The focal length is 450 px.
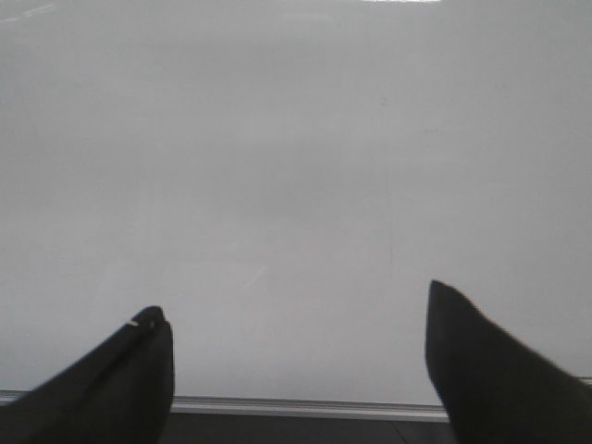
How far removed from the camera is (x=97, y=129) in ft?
1.06

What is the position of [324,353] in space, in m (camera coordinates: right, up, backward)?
(0.026, -0.120, -0.386)

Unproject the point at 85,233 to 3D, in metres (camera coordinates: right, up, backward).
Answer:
(-0.159, -0.017, -0.352)

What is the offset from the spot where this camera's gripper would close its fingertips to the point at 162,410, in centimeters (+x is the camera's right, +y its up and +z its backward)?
(-3.3, -1.4, 0.9)

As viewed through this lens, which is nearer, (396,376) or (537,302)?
(537,302)

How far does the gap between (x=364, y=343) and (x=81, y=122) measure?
0.904ft

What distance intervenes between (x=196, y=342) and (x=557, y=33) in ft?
1.14

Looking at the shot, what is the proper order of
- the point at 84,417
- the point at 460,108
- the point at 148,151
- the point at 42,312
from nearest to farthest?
the point at 84,417 → the point at 460,108 → the point at 148,151 → the point at 42,312

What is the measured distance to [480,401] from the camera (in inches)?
3.49

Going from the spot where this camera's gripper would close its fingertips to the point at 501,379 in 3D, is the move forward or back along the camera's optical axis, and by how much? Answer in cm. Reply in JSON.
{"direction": "back", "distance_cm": 3.7}

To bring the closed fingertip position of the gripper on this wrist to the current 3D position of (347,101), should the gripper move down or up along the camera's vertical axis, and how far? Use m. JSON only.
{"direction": "up", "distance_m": 0.106}

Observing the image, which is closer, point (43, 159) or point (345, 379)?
point (43, 159)

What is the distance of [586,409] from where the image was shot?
2.60 inches

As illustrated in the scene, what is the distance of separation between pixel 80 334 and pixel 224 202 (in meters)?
0.18

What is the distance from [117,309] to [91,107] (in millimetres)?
164

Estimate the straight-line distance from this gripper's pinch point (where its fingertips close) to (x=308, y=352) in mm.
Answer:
284

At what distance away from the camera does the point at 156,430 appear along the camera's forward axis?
0.10 meters

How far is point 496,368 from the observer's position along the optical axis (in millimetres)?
82

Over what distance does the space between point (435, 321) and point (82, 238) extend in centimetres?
31.3

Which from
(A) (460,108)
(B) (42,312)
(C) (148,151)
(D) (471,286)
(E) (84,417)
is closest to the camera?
(E) (84,417)

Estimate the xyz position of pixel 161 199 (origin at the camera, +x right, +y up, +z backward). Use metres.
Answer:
(-0.098, 0.009, -0.339)

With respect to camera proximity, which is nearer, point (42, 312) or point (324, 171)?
point (324, 171)

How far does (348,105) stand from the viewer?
0.31 metres

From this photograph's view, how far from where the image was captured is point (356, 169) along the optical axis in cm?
32.4

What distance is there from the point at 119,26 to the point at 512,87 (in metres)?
0.26

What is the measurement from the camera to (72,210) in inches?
13.59

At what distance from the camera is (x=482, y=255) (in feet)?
1.13
